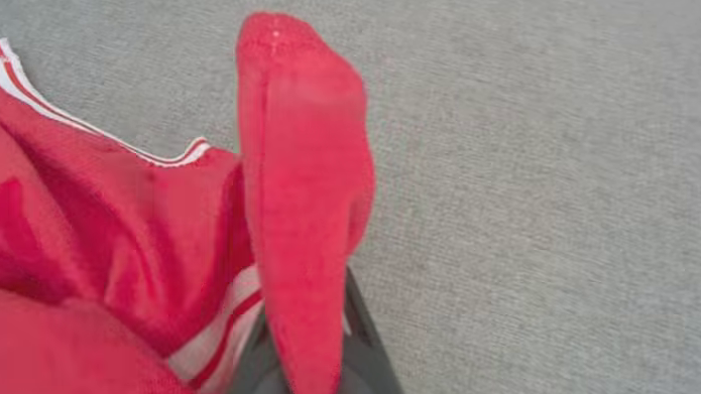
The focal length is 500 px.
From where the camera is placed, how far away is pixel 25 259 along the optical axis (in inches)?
6.71

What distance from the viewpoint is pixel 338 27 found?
10.55 inches

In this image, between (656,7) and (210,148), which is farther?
(656,7)

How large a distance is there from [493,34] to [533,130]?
0.06m

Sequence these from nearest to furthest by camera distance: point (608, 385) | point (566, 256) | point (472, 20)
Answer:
point (608, 385) → point (566, 256) → point (472, 20)

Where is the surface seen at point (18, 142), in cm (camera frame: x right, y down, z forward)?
(-14.3, -2.4, 20.0)

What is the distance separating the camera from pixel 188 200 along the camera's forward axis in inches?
7.85

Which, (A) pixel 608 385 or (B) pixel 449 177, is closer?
(A) pixel 608 385

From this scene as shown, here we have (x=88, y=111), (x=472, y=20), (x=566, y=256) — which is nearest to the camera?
(x=566, y=256)

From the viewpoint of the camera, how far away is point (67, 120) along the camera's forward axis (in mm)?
235

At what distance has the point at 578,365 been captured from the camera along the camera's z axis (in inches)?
7.78

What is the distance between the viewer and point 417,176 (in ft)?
0.75

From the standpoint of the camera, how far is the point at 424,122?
0.24 metres

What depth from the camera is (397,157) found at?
0.23 meters

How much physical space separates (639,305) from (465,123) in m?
0.11

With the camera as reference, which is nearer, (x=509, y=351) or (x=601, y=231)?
(x=509, y=351)

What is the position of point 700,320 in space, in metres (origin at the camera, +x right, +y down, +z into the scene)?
(0.139, 0.050, 0.207)

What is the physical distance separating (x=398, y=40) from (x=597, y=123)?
0.10 meters

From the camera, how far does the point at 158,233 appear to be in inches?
7.39

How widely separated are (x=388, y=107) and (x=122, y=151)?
127mm

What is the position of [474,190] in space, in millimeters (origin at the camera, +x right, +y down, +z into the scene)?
(54, -2, 227)

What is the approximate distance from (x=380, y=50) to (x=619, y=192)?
0.426ft

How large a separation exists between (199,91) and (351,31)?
0.282ft
